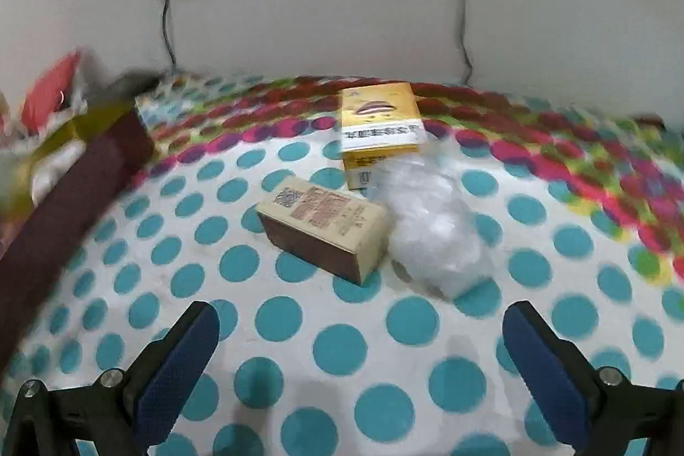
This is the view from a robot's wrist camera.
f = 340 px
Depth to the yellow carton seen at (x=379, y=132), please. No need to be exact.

20 cm.

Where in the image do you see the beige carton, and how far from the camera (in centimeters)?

(x=324, y=226), 15 cm

